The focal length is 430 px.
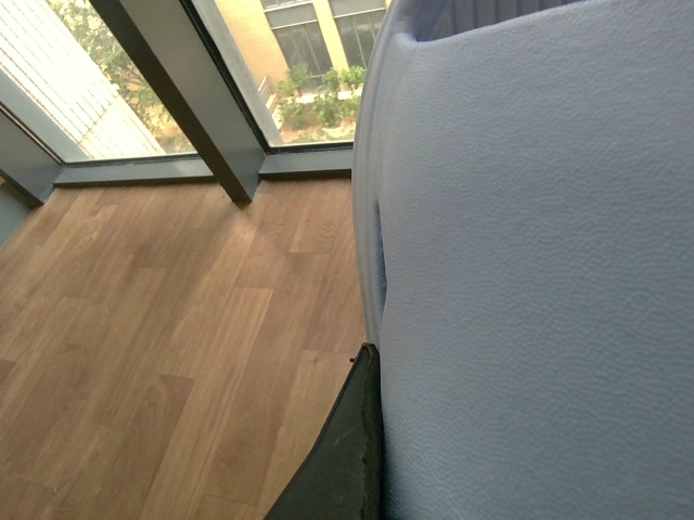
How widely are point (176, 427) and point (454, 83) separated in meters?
0.919

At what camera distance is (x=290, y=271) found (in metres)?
1.005

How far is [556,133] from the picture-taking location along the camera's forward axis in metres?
0.060

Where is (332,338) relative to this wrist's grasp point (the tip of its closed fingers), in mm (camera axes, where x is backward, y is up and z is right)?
(-766, -124, -37)

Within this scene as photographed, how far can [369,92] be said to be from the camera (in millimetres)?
104

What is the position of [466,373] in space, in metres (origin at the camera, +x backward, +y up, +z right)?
(-0.066, -0.016, 0.018)

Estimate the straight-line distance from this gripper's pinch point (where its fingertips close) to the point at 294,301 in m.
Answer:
0.860

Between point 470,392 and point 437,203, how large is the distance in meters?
0.030

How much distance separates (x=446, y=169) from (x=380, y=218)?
0.024 m

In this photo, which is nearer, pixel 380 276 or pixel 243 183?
pixel 380 276

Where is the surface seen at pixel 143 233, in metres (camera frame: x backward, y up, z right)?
(-1.234, 0.094, -0.580)

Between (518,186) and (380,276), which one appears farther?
(380,276)

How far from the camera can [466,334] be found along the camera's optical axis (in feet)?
0.218

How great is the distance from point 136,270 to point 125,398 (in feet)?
1.199

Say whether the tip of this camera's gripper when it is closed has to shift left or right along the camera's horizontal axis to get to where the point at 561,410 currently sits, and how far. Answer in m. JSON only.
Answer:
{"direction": "right", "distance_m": 0.021}

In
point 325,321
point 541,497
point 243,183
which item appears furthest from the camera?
point 243,183

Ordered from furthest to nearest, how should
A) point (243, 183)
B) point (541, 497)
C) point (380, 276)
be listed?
point (243, 183) → point (380, 276) → point (541, 497)

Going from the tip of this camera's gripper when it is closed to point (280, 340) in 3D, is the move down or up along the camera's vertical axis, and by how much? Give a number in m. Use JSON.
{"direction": "down", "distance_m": 0.134}

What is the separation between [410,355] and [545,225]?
0.030 meters

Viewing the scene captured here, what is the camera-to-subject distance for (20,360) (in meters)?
1.071

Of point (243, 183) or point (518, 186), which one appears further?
point (243, 183)

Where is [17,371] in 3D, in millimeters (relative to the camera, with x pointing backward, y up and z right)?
(-1054, -258, -808)

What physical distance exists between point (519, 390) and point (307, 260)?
0.957m

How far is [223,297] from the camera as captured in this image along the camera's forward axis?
3.325ft

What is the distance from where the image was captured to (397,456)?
71mm

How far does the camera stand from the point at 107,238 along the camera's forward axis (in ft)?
4.146

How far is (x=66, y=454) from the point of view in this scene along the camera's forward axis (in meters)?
0.880
